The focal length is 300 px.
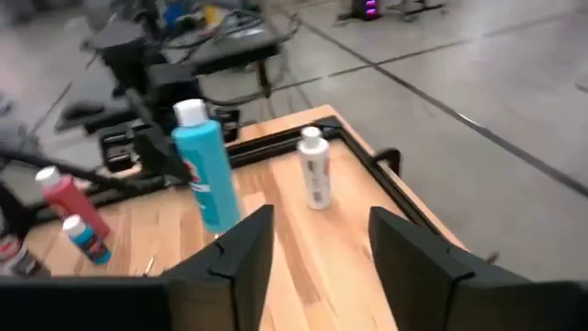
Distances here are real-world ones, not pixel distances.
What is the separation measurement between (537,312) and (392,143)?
2.212 meters

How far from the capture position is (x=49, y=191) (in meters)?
0.501

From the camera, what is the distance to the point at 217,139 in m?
0.329

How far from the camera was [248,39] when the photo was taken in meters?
1.049

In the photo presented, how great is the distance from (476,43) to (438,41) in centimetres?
40.7

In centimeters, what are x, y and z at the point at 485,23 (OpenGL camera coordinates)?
(249.7, 187.9, -387.8)

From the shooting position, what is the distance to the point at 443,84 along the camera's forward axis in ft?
9.020

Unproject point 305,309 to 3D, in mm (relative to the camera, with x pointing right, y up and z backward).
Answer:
(15, -204, -427)

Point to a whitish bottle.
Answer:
(313, 169)

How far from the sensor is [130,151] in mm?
352

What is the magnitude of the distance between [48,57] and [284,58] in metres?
4.030

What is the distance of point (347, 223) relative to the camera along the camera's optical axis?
21.18 inches

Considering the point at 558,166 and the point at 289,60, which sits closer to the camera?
the point at 558,166

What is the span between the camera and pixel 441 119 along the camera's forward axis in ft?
7.560

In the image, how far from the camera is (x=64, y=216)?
52.9cm

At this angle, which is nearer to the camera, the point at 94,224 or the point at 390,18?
the point at 94,224

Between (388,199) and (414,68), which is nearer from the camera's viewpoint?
(388,199)

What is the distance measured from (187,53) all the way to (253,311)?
108.6 centimetres
